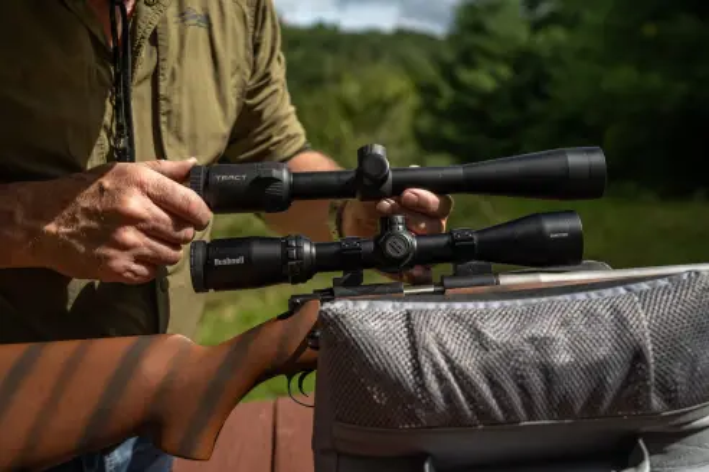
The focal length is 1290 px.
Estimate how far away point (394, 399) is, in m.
0.88
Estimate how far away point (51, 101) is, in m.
1.12
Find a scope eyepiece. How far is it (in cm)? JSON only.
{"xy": [251, 262], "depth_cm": 105.3}
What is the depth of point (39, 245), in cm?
105.5
